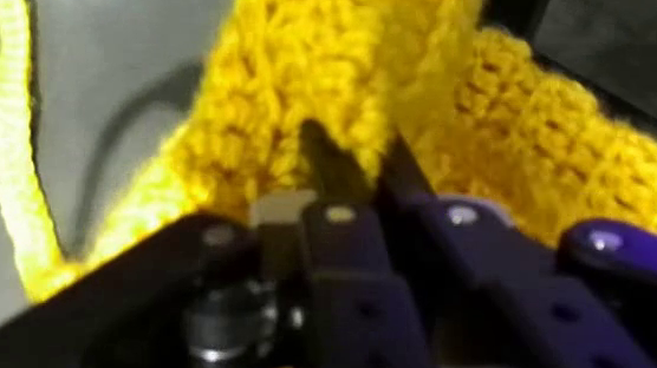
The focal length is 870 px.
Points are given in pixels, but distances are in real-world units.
distance between point column 20, row 96 and point column 518, row 25: 0.838 m.
distance between point column 51, row 198 and point column 639, row 1: 1.172 m.
distance between point column 446, row 362 and point column 333, row 283: 0.025 m.
point column 310, row 302 range from camera: 0.103 m.
which farther point column 333, row 283 vs point column 51, row 198: Point column 51, row 198.
